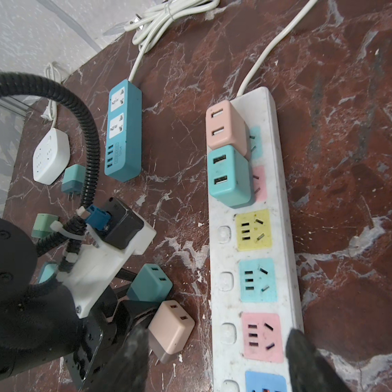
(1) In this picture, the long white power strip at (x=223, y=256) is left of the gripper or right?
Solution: right
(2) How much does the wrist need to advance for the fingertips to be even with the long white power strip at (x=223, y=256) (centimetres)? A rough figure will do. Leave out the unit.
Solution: 12
